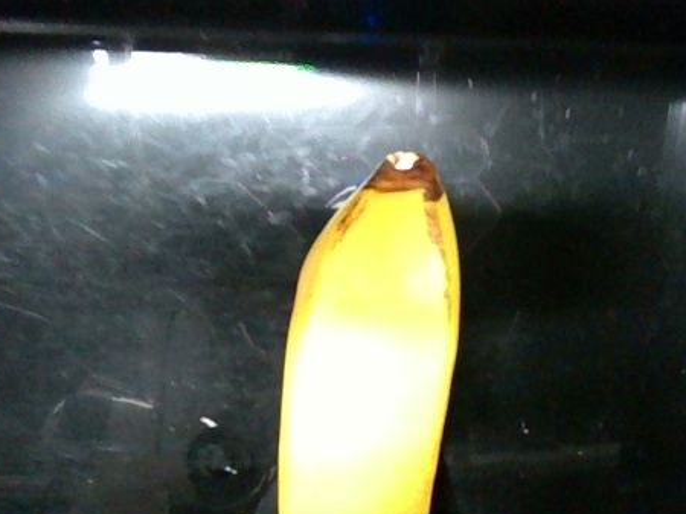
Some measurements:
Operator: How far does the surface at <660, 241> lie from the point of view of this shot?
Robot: 14.4cm.
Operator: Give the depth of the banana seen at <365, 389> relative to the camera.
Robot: 11.2cm.
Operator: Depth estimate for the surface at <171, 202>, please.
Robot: 15.0cm.
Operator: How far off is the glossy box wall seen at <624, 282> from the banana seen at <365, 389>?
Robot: 7.9cm.
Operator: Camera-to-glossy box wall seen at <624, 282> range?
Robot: 14.6cm.
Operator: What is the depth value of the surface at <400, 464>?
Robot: 11.3cm.
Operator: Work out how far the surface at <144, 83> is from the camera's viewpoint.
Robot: 14.5cm.
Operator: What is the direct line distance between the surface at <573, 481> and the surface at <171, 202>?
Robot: 13.1cm.
